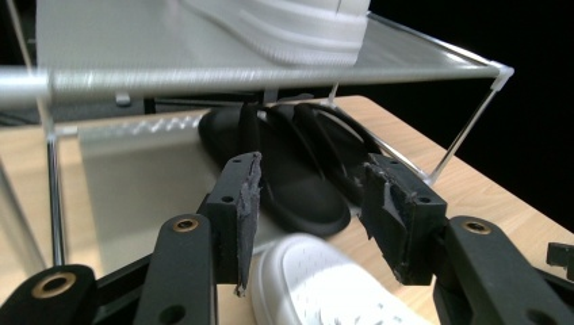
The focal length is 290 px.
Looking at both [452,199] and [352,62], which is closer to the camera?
[352,62]

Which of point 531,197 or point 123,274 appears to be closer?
point 123,274

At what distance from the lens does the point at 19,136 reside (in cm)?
36.0

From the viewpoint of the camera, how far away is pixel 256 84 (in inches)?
7.05

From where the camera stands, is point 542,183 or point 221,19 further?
point 542,183

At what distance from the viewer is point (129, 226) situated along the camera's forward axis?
28.8cm

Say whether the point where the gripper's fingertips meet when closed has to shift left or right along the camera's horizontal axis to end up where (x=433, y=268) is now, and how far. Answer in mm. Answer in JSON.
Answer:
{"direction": "right", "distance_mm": 28}

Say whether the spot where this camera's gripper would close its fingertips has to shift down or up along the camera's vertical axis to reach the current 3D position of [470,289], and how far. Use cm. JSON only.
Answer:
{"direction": "down", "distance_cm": 1.6}

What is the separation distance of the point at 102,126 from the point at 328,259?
13.93 inches

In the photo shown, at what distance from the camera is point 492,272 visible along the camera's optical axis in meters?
0.053

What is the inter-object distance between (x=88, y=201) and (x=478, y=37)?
95.2 centimetres

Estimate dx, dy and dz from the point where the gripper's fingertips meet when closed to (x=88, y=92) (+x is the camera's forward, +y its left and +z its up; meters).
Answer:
(0.020, 0.100, 0.040)

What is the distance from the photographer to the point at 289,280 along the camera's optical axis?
0.219 metres

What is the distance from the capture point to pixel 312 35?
19.8 centimetres

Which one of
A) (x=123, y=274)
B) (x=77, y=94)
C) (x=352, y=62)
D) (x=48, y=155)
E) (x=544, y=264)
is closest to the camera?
(x=123, y=274)

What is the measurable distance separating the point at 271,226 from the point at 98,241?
0.545ft

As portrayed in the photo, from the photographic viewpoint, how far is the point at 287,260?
0.233 meters

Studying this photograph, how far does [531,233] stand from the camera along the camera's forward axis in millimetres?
425

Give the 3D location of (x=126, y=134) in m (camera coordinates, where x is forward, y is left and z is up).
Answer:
(0.400, 0.220, 0.038)

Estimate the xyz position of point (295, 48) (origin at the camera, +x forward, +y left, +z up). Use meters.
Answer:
(0.201, -0.006, 0.078)

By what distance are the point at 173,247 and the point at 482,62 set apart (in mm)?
404

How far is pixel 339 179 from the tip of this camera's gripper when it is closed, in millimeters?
264

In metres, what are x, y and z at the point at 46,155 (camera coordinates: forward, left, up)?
(0.344, 0.284, 0.009)

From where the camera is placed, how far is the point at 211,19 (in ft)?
0.817

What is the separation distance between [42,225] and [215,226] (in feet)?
0.967

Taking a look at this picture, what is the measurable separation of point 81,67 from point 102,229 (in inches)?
7.63

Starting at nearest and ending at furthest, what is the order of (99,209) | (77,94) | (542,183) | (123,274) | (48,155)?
(123,274), (77,94), (99,209), (48,155), (542,183)
